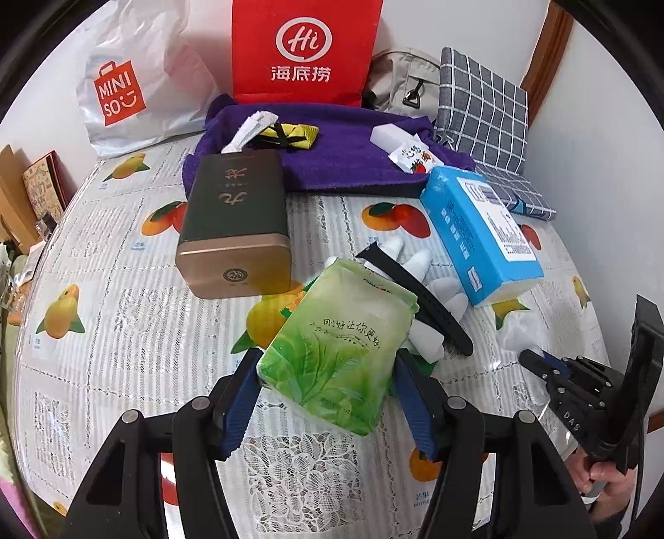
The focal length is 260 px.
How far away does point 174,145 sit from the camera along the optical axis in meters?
0.30

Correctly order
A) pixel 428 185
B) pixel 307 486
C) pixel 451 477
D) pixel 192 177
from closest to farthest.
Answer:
pixel 451 477
pixel 307 486
pixel 192 177
pixel 428 185

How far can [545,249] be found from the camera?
318 millimetres

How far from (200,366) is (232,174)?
0.15 meters

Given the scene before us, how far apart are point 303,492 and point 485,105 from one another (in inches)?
23.58

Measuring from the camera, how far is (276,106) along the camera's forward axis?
0.33 m

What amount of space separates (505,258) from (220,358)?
0.843 feet

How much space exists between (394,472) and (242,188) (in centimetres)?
24.2

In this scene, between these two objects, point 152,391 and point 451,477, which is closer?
point 451,477

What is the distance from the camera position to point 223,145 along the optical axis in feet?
0.91

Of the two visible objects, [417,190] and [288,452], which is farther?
[417,190]

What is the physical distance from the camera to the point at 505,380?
0.637 feet

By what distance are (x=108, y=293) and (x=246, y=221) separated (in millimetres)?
166

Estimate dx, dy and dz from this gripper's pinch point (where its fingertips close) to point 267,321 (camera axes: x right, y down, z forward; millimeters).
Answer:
(-47, -9, 64)

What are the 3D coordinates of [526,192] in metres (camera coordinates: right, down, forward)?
(0.380, -0.183, 0.353)

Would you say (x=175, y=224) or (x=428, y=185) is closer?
(x=175, y=224)

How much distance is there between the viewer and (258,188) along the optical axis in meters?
0.18

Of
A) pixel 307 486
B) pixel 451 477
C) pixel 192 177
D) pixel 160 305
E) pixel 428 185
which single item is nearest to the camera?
pixel 451 477

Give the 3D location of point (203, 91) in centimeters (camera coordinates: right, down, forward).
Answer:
(-19.7, -31.3, 27.7)

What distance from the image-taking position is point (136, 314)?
17.5 cm

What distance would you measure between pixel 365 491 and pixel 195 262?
0.20 meters

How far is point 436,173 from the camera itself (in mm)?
248

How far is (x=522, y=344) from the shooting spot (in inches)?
8.13

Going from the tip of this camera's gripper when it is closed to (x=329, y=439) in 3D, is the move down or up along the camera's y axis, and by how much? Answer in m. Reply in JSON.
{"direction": "down", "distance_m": 0.071}

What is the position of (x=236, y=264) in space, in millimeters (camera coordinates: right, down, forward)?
(-62, -16, 163)

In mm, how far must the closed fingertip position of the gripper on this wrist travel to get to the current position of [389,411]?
84

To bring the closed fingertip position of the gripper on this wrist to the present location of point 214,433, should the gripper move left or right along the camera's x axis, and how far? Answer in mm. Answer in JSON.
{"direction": "left", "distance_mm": 36}
